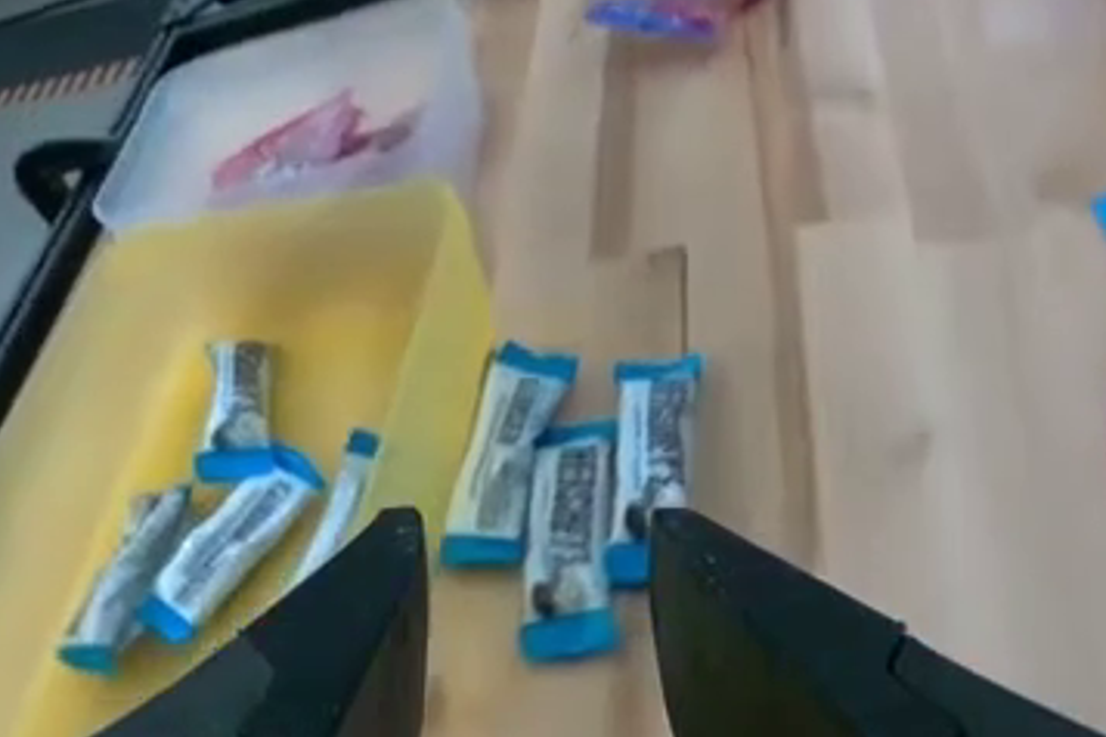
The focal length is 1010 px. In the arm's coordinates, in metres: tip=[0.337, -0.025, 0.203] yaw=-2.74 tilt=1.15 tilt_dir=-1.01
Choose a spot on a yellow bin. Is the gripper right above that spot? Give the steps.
Yellow bin: pixel (339, 277)
Where the gripper would land: below the picture
Gap right in the picture ~ -0.126 m
Gap up in the picture ~ 0.291 m
Picture right, in the arm's axes = (cos(yaw), sin(yaw)) = (cos(-2.74), sin(-2.74)) = (-0.920, -0.391)
Picture up, in the arm's axes = (-sin(yaw), cos(yaw)) = (0.391, -0.920)
Move = gap right * picture right + gap up * picture up = -0.126 * (-0.920, -0.391) + 0.291 * (0.391, -0.920) = (0.230, -0.218) m
Goal = tip + move = (0.337, -0.025) + (0.230, -0.218) = (0.567, -0.243) m
Length of the move = sqrt(0.230**2 + (-0.218)**2) = 0.317 m
Lined up (within 0.02 m)? 0.317 >= 0.02, so no
